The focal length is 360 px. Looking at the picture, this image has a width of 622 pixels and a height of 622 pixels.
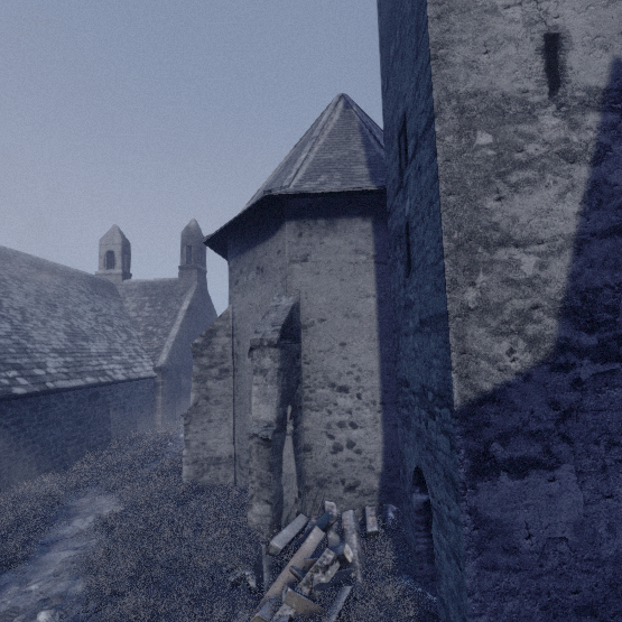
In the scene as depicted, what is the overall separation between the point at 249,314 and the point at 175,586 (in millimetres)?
6093

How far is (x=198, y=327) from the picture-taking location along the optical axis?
23667mm

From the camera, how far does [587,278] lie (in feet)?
12.7

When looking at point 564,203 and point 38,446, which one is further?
point 38,446

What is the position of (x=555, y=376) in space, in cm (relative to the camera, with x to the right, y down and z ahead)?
(257, 69, 374)

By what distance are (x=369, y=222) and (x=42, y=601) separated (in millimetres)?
9060

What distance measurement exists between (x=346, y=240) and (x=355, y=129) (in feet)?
12.3

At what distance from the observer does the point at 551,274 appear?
12.7 feet

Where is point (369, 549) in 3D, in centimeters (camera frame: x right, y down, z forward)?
(99, 407, 596)

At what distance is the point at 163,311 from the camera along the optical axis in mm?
22009

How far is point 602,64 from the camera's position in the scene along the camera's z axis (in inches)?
164

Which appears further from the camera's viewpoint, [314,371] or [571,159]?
[314,371]

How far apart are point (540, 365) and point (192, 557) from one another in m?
6.22

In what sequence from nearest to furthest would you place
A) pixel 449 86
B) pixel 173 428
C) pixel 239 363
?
pixel 449 86
pixel 239 363
pixel 173 428

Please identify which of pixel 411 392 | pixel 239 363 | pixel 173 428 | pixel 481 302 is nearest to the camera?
pixel 481 302

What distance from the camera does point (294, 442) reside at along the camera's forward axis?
24.7 feet

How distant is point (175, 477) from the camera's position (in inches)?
391

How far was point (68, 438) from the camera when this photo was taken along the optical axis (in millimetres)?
11737

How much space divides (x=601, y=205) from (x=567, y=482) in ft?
9.77

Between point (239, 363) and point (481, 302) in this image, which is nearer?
point (481, 302)

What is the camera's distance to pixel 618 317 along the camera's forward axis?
12.4 feet

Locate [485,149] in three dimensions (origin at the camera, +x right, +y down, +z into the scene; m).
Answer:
(1.98, -1.82, 4.11)

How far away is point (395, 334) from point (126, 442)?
1302 cm
